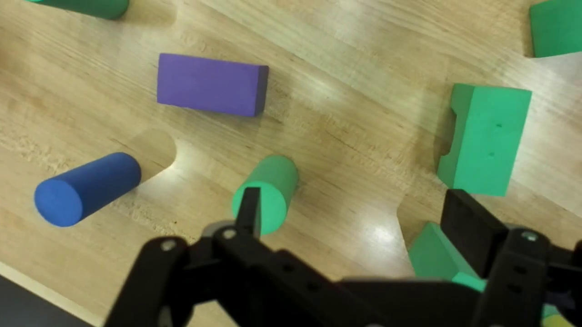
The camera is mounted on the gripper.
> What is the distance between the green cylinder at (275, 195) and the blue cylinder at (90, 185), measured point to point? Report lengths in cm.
Roughly 14.5 centimeters.
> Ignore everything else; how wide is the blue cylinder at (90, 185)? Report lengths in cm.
It measures about 3.8 centimeters.
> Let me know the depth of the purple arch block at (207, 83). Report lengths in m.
0.241 meters, roughly.
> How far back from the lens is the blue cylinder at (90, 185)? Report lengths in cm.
Estimated at 25.3 centimeters.
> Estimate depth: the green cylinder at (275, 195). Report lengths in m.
Approximately 0.220 meters.
